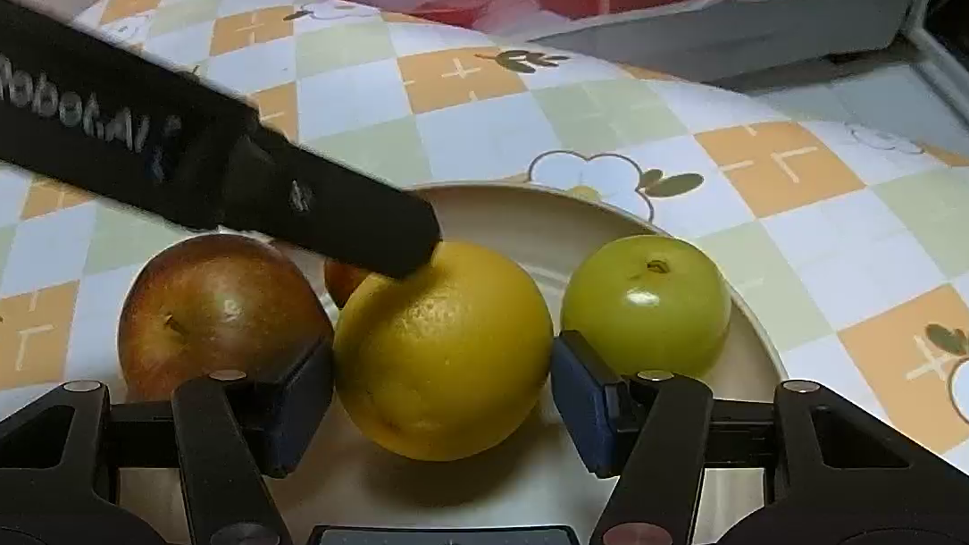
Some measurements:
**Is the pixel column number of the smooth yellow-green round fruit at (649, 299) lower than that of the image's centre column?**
no

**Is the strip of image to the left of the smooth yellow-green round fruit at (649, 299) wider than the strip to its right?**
yes

